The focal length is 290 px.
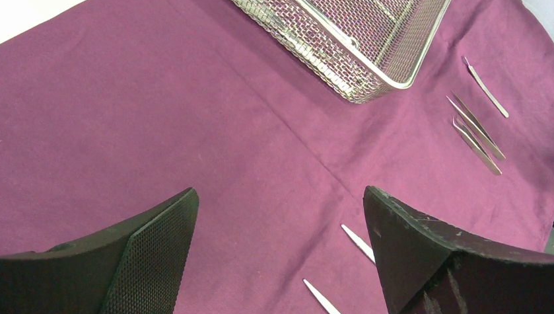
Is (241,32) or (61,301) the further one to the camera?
(241,32)

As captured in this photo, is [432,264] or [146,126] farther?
[146,126]

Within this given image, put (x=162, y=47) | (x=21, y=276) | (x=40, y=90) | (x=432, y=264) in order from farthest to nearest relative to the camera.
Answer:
(x=162, y=47) → (x=40, y=90) → (x=432, y=264) → (x=21, y=276)

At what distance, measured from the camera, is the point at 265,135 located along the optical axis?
0.934 feet

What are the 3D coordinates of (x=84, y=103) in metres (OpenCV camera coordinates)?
(-0.156, -0.043, 0.230)

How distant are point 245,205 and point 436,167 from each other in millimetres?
259

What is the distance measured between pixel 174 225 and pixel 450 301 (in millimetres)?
97

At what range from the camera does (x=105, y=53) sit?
0.244 meters

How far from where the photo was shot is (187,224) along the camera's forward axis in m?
0.131

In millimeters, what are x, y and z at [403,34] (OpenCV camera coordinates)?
(177, -172, 395)

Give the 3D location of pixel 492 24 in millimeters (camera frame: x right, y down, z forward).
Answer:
(386, -237, 499)

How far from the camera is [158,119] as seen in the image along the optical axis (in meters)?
0.250

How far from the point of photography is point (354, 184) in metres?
0.312

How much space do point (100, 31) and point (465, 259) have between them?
0.299 meters

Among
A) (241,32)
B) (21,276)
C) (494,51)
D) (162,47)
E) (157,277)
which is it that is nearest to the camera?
(21,276)

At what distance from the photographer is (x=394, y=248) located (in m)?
0.107

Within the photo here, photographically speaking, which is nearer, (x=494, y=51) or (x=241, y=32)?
(x=241, y=32)

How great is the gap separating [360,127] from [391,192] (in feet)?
0.273

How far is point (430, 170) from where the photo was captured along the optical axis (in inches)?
14.25

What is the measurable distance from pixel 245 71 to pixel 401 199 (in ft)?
0.754

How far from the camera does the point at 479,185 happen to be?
391 millimetres

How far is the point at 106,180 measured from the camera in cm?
22.5

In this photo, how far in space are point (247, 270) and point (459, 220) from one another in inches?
11.24
